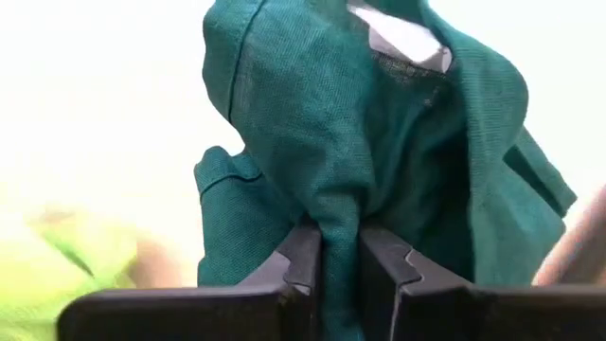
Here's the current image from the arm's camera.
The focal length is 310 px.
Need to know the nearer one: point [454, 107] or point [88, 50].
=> point [454, 107]
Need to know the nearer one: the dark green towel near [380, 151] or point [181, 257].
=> dark green towel near [380, 151]
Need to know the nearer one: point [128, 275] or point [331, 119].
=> point [331, 119]
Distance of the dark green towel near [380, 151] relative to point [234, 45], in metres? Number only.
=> 0.054
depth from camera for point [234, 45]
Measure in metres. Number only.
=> 0.090
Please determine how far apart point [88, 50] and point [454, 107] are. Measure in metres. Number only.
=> 0.212
